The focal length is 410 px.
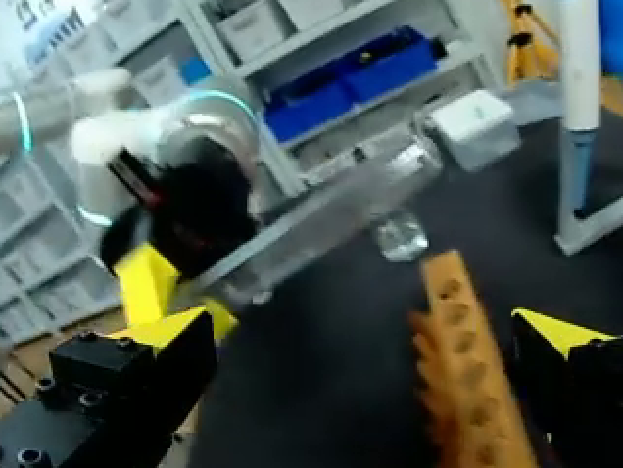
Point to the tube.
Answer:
(318,212)

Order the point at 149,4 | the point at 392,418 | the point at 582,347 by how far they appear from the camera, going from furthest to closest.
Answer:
the point at 149,4 → the point at 392,418 → the point at 582,347

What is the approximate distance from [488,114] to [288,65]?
6.413ft

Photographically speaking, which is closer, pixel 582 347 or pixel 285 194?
pixel 582 347

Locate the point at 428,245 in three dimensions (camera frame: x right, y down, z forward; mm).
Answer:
(149, 17, 518)

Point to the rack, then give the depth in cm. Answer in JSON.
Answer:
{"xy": [473, 398], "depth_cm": 24.2}

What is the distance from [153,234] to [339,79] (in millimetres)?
1724

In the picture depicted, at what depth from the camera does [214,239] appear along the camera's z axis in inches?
10.13

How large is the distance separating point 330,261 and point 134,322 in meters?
0.450

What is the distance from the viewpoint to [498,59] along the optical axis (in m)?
2.144

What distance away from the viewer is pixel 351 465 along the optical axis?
1.105ft

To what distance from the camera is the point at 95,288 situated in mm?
2841

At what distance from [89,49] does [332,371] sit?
2.149m

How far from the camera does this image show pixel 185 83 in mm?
1927

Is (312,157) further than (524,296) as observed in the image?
Yes

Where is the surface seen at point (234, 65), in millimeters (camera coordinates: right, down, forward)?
(-388, -793, 1849)

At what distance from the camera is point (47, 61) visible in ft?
6.019

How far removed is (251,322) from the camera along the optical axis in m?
0.592

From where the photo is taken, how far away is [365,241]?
600mm
